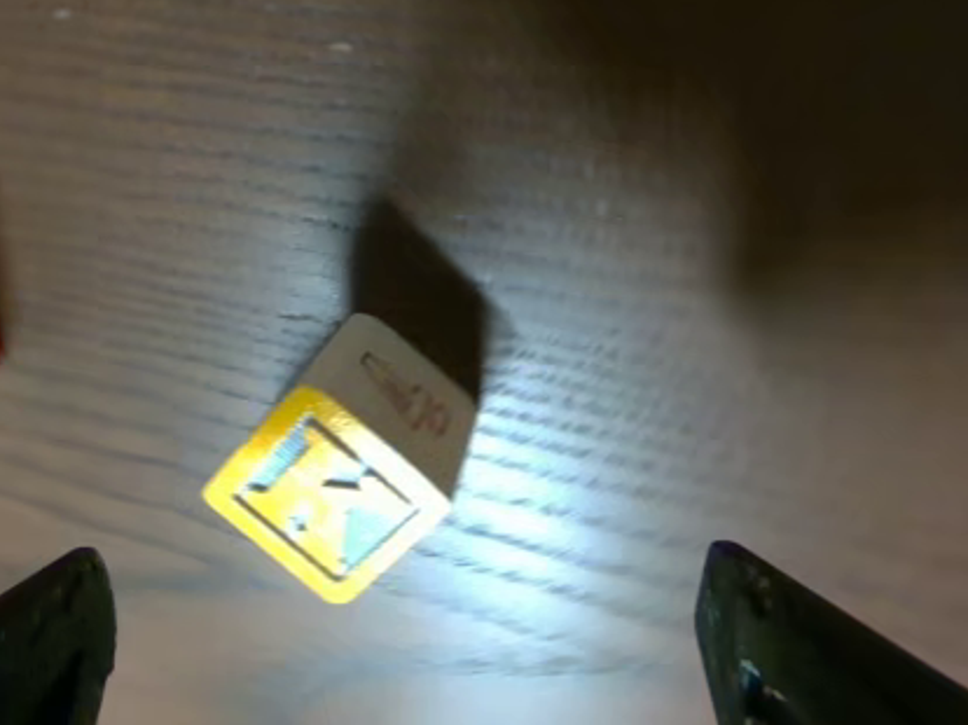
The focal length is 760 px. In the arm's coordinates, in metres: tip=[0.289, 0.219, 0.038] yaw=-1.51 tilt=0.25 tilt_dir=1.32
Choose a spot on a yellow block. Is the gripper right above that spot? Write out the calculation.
Yellow block: pixel (340, 466)
Going straight down, the gripper lands at: (420, 526)
Error right in the image ≈ -0.012 m
Error up in the image ≈ 0.009 m
Image right, in the arm's axes = (cos(yaw), sin(yaw)) = (cos(-1.51), sin(-1.51)) = (0.061, -0.998)
Image up, in the arm's axes = (-sin(yaw), cos(yaw)) = (0.998, 0.061)
Move = error right × image right + error up × image up = -0.012 × (0.061, -0.998) + 0.009 × (0.998, 0.061) = (0.008, 0.013) m
New position = tip + move = (0.289, 0.219) + (0.008, 0.013) = (0.297, 0.232) m
Distance to move = √(0.008² + 0.013²) = 0.015 m
Lined up (within 0.02 m)? 0.015 < 0.02, so yes
